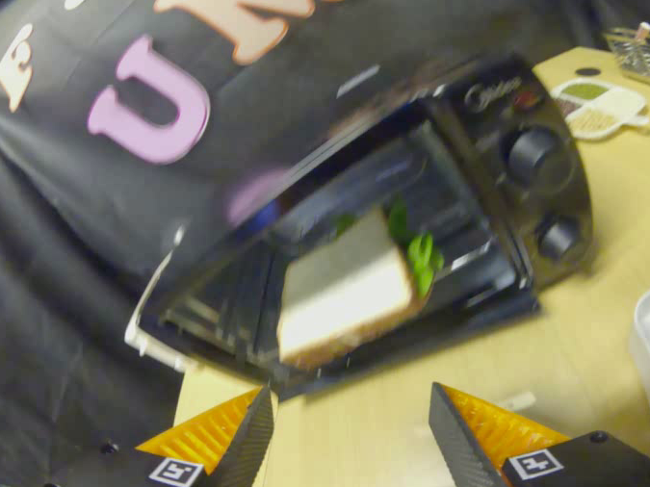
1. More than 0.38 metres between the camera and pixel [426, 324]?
No.
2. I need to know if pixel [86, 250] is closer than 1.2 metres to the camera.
Yes.
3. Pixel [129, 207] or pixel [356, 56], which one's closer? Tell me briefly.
Should be pixel [356, 56].
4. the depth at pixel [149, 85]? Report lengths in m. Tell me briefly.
It's 0.519 metres away.
